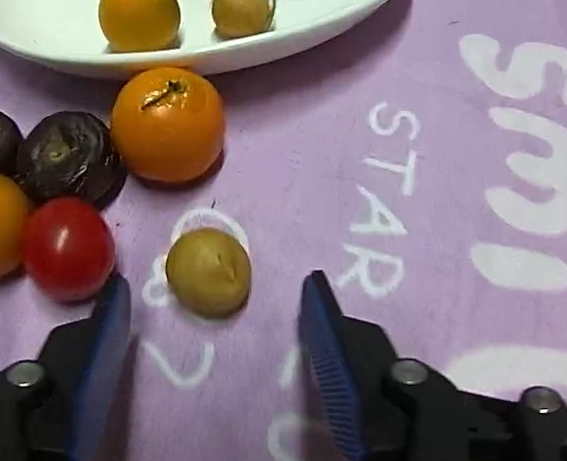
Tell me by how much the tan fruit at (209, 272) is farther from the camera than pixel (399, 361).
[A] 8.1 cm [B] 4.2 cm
[B]
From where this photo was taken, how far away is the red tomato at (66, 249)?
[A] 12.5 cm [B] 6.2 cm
[A]
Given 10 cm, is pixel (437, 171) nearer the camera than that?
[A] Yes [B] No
[B]
